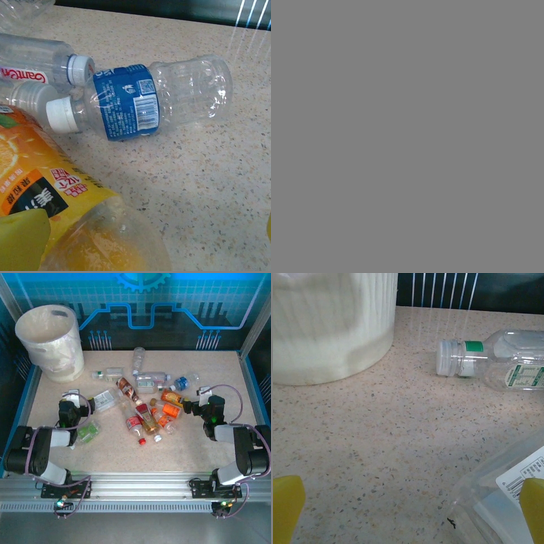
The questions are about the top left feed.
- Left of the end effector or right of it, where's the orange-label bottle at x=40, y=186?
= left
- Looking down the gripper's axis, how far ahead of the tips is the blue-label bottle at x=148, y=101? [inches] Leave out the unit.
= 4.1
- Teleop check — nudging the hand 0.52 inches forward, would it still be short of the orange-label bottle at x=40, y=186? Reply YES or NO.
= YES.
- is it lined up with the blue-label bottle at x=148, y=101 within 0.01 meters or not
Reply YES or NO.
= NO.
